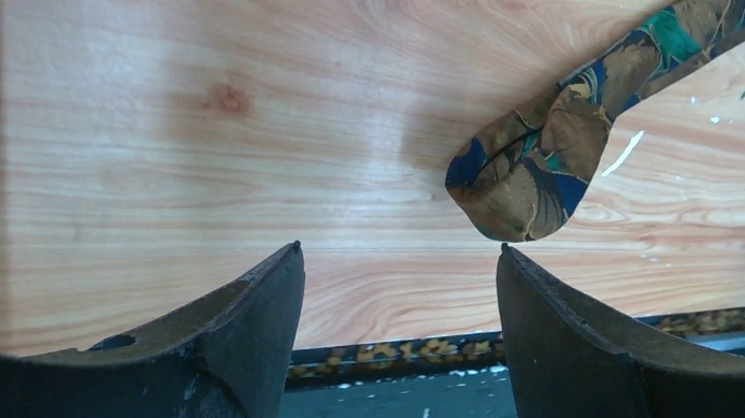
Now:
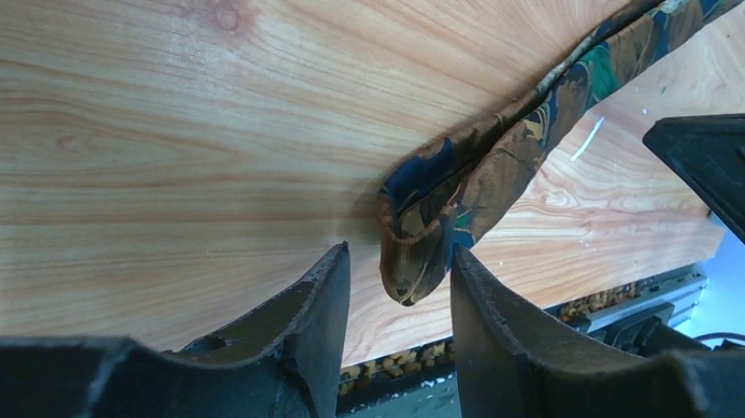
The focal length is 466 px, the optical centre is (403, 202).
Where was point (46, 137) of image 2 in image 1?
[138, 181]
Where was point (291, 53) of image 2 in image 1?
[279, 118]
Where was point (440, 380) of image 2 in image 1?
[471, 372]
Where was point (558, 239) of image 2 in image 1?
[604, 252]
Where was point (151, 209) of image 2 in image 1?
[199, 220]
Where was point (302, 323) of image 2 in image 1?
on the gripper
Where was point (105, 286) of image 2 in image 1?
[177, 265]
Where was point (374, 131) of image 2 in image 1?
[358, 164]
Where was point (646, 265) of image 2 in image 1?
out of view
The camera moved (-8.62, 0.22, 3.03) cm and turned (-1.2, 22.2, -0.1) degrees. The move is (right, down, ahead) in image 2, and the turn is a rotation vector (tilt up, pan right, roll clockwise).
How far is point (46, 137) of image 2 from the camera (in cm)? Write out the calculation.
Match in image 1: (138, 181)
Lens distortion: small
Without the rotation = (138, 181) rotated by (1.2, -22.2, 0.1) degrees = (-190, 160)
Parallax in x = -190 − 46 = -236 px
Pixels from centre = -190 − 403 = -593 px
Depth = (focal length × move right − pixels from centre × move ahead) / parallax = (466 × (-8.62) − (-593) × 3.03) / (-236) = (-4016.92 − (-1796.79)) / (-236) = -2220.13 / (-236) = 9.4 cm
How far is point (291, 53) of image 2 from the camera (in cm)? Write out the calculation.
Match in image 1: (279, 118)
Lens distortion: small
Without the rotation = (279, 118) rotated by (1.2, -22.2, 0.1) degrees = (50, 88)
Parallax in x = 50 − 291 = -241 px
Pixels from centre = 50 − 403 = -353 px
Depth = (focal length × move right − pixels from centre × move ahead) / parallax = (466 × (-8.62) − (-353) × 3.03) / (-241) = (-4016.92 − (-1069.59)) / (-241) = -2947.33 / (-241) = 12.2 cm
